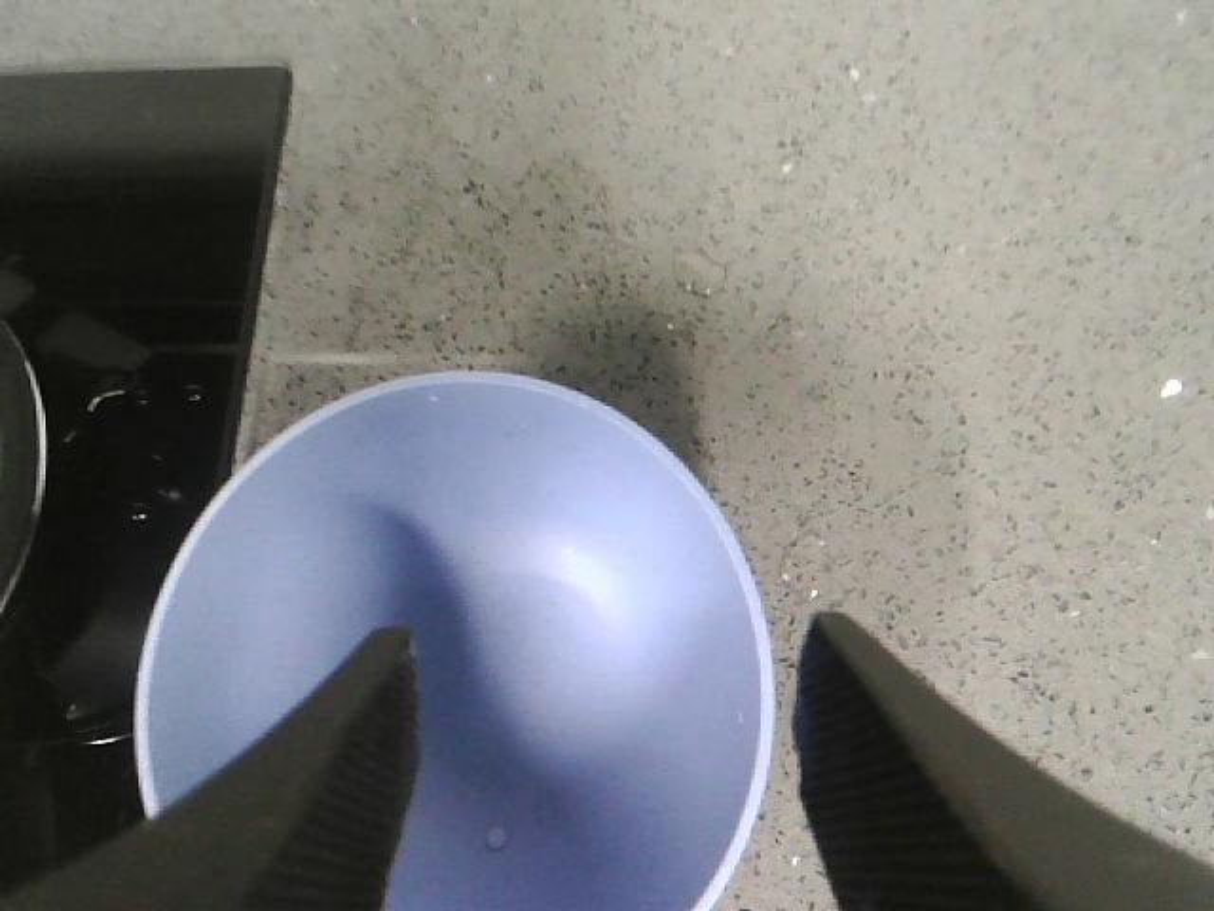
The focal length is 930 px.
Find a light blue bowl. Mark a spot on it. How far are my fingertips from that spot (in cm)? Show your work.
Where the fingertips would meet: at (619, 688), depth ≈ 11.7 cm
Light blue bowl: at (490, 513), depth ≈ 28.2 cm
Forward = object depth − fingertip depth = 28.2 − 11.7 = 16.5 cm
Right of the fingertips ≈ -3.8 cm
Down from the fingertips ≈ -0.8 cm
Straight-line distance = √(forward² + right² + down²) = √(16.5² + (-3.8)² + (-0.8)²) = 17.0 cm
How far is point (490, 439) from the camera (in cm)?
26.5
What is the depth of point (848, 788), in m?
0.097
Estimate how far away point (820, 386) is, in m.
0.296
